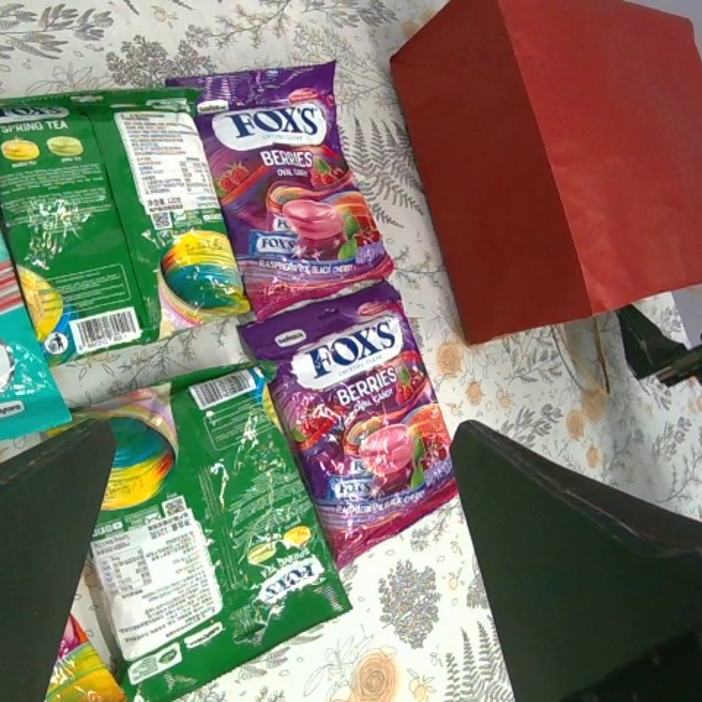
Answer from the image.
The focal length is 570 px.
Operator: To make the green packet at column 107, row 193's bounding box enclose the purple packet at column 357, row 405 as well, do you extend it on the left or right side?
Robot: right
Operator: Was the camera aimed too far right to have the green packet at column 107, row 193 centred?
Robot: yes
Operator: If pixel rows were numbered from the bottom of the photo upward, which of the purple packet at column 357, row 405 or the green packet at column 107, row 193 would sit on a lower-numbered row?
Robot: the purple packet
